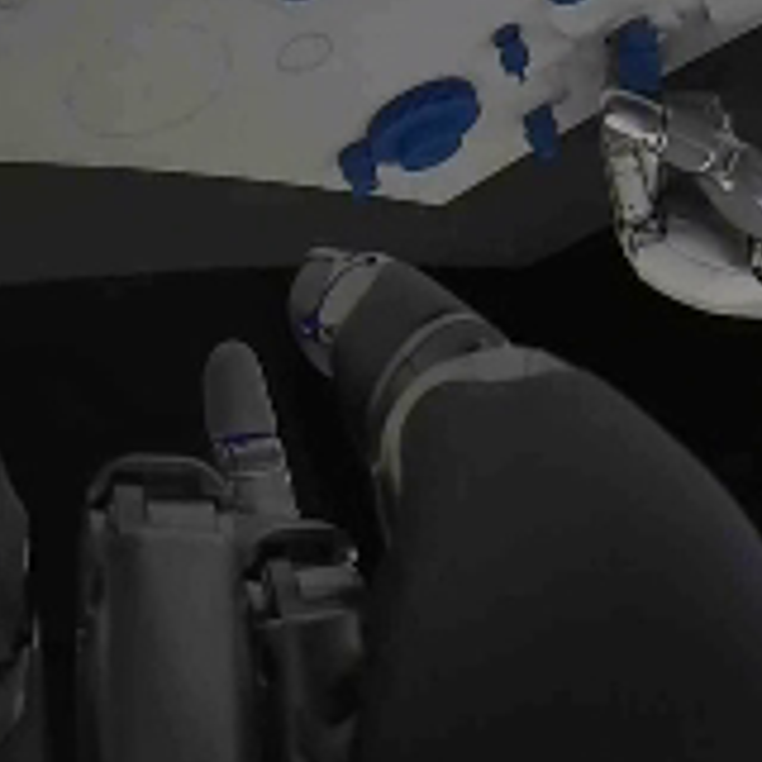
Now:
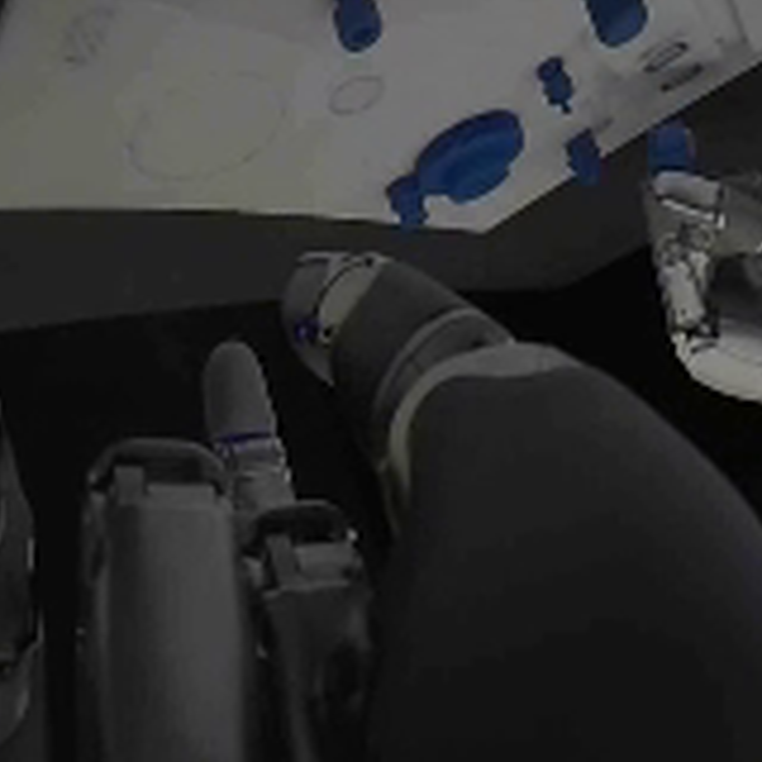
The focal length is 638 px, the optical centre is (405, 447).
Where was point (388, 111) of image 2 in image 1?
[336, 72]
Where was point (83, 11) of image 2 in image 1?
out of view
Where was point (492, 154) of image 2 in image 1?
[446, 123]
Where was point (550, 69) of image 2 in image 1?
[505, 35]
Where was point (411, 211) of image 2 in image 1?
[363, 179]
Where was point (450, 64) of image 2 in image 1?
[400, 25]
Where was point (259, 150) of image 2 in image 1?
[202, 107]
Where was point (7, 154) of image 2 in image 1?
out of view
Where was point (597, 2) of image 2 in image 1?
out of view
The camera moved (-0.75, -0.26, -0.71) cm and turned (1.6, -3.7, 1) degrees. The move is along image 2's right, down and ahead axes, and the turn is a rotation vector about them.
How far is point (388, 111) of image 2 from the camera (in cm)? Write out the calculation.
Match in image 1: (336, 72)
Lens distortion: too large to triangulate
Estimated depth ≈ 27.0 cm
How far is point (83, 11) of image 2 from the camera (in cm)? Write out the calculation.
Match in image 1: out of view, so can't triangulate
Estimated depth ≈ 14.8 cm
